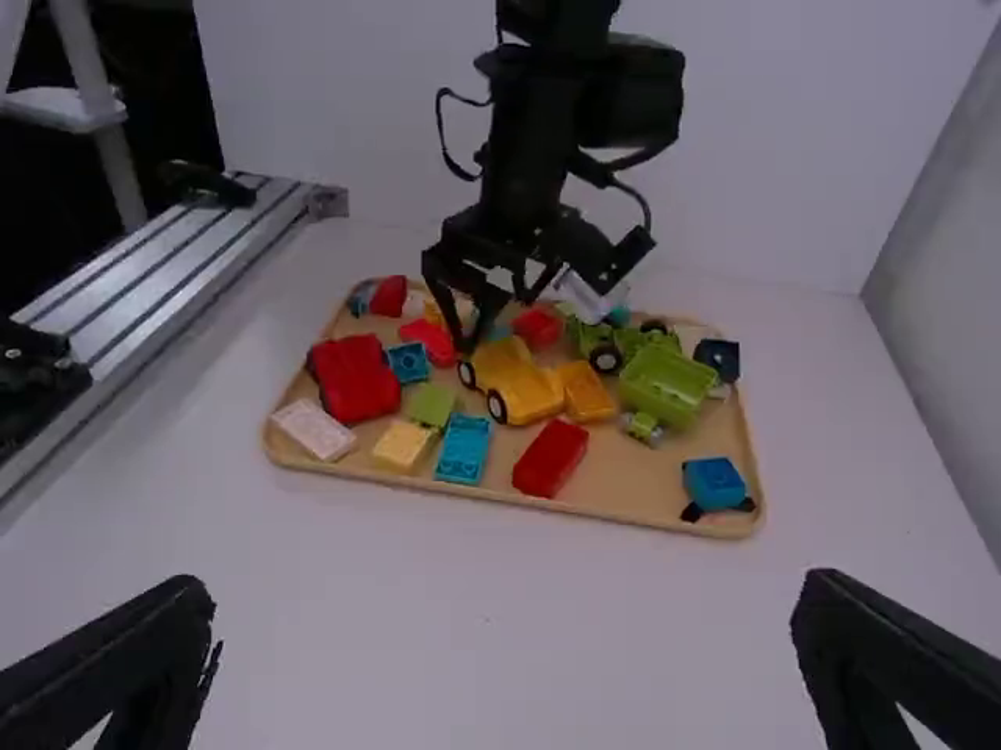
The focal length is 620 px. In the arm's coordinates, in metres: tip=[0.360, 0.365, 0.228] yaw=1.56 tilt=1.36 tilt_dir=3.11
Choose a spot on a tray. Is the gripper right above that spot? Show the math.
Tray: pixel (610, 517)
Spot straight below the gripper: below the image
Error right in the image ~ 0.098 m
Error up in the image ~ 0.228 m
Image right, in the arm's axes = (cos(yaw), sin(yaw)) = (cos(1.56), sin(1.56)) = (0.011, 1.000)
Image up, in the arm's axes = (-sin(yaw), cos(yaw)) = (-1.000, 0.011)
Move = error right * image right + error up * image up = 0.098 * (0.011, 1.000) + 0.228 * (-1.000, 0.011) = (-0.227, 0.101) m
Target = tip + move = (0.360, 0.365) + (-0.227, 0.101) = (0.133, 0.466) m
Distance to move = sqrt((-0.227)**2 + 0.101**2) = 0.248 m
Lined up (within 0.02 m)? 0.248 >= 0.02, so no
